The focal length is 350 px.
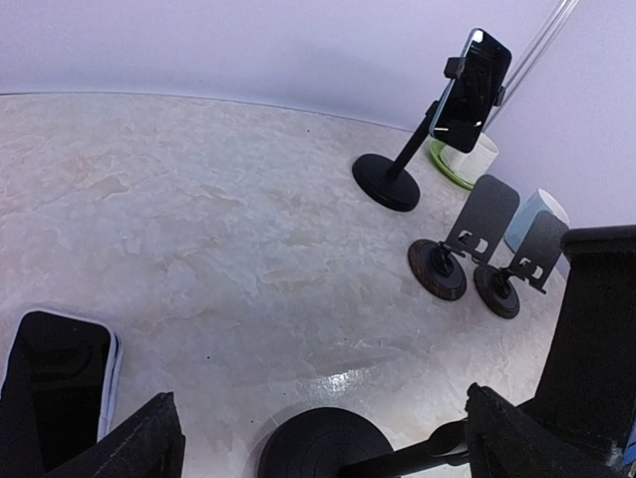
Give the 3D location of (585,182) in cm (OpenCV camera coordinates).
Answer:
(60.1, -12.8, 62.6)

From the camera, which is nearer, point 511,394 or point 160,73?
point 511,394

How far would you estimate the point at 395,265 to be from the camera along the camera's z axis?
409 mm

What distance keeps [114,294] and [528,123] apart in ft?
2.961

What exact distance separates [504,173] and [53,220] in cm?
91.9

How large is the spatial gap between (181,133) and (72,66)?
208 millimetres

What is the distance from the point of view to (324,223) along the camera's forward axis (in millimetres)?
406

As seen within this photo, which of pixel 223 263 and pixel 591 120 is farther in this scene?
pixel 591 120

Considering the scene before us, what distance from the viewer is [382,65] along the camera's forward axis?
58.9 cm

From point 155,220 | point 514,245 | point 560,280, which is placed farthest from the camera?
point 560,280

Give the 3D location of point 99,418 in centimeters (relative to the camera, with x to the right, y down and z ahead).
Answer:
(-13.1, 10.8, 16.4)

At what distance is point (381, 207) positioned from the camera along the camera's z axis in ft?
1.567

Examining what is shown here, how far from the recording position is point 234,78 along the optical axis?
50.5 cm

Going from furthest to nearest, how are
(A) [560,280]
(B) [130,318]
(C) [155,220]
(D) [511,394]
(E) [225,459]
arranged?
(A) [560,280], (D) [511,394], (C) [155,220], (B) [130,318], (E) [225,459]

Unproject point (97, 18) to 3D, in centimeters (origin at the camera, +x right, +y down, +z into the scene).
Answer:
(-28.9, -28.8, 33.4)

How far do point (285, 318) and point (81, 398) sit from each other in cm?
18.1

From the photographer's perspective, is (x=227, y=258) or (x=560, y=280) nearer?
(x=227, y=258)

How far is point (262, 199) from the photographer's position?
1.278 feet

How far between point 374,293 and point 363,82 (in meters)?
0.423

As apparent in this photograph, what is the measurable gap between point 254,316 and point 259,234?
0.313ft

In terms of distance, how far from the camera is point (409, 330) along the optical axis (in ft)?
1.151

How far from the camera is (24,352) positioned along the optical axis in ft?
0.534

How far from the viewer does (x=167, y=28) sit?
0.395 metres
